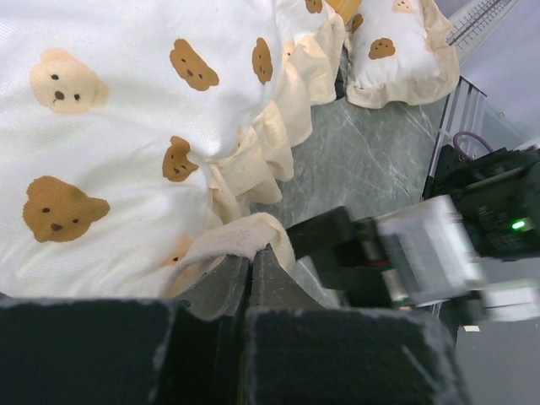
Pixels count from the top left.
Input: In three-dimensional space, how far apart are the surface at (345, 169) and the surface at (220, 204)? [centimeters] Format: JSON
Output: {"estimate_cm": 29.6}
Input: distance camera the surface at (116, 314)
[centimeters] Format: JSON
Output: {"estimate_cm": 3.3}
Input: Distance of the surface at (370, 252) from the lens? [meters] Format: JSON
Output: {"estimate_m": 0.201}
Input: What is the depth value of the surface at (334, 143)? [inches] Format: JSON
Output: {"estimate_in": 20.1}
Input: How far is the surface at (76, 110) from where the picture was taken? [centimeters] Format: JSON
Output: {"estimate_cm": 17.7}
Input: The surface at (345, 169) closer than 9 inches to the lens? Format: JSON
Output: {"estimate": false}
